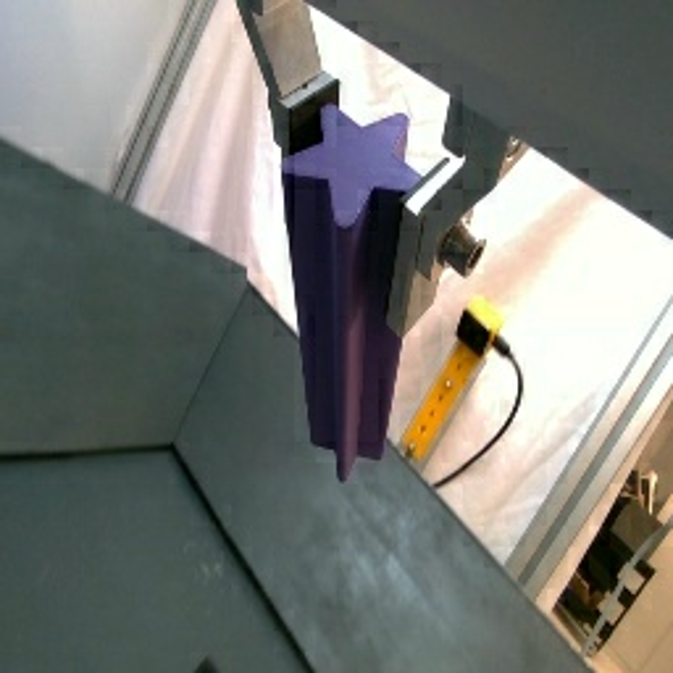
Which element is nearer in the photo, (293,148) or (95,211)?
(293,148)

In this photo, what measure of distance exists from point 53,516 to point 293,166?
342 mm

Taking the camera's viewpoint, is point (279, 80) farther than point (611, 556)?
No

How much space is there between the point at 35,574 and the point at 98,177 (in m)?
0.803

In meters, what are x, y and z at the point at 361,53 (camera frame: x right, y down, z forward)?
(0.059, -0.381, 0.727)

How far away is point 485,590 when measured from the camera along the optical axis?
0.437 meters

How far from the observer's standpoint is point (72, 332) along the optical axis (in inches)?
15.66

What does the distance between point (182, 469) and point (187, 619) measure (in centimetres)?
16.1

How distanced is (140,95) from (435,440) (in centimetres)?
84.7

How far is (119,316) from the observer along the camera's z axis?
444 millimetres

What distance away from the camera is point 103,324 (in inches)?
16.82

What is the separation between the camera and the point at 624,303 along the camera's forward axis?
502 millimetres

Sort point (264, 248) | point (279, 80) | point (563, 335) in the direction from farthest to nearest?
point (264, 248) → point (563, 335) → point (279, 80)

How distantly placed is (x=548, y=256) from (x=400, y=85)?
0.327 m

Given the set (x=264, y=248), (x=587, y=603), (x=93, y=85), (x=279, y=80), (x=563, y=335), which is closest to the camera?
(x=279, y=80)

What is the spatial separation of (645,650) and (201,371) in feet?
13.260

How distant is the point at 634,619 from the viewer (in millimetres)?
3169

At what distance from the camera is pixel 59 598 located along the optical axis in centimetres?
29.8

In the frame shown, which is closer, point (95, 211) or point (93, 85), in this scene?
point (95, 211)

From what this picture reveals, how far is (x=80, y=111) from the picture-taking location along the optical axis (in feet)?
2.786

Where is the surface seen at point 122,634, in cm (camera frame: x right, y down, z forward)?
(-15.5, 16.7, 30.7)

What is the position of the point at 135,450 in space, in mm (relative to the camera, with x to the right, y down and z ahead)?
(-216, 93, 457)

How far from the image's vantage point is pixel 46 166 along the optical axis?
389 mm
